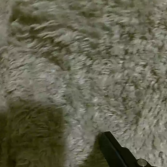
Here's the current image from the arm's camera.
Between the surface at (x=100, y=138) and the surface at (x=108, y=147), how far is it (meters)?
0.014m

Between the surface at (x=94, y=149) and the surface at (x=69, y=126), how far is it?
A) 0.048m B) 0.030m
B)

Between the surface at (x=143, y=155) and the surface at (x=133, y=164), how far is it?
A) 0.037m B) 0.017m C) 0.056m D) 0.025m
C)

